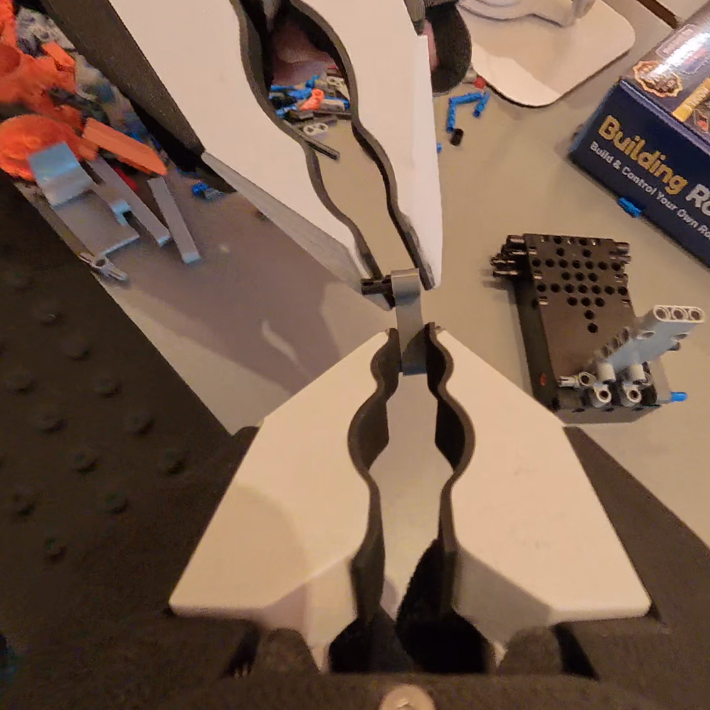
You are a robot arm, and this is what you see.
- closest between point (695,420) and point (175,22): Point (175,22)
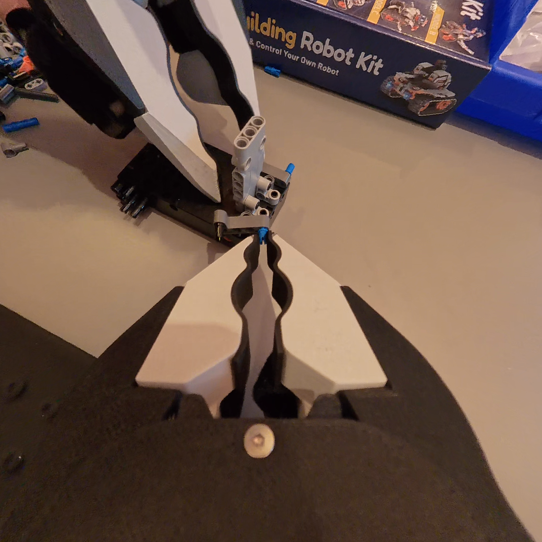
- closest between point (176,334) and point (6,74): Point (176,334)
